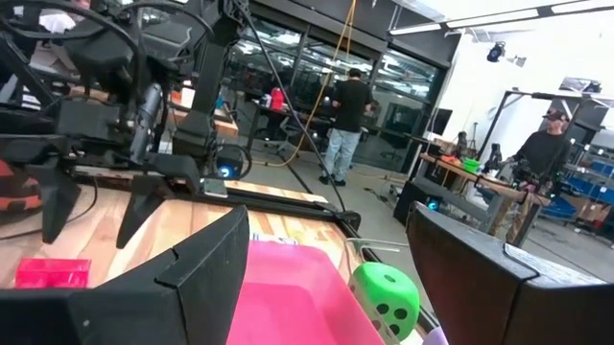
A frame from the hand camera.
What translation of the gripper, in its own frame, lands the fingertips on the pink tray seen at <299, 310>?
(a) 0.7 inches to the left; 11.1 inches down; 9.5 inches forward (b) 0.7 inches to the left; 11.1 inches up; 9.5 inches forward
a
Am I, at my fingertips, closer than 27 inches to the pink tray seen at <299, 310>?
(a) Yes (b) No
a
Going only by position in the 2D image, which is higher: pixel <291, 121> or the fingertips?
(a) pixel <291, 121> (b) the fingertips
a
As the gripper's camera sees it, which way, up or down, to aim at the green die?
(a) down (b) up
a
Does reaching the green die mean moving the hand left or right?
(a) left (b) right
b
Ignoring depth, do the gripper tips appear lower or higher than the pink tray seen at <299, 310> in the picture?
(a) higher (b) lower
a
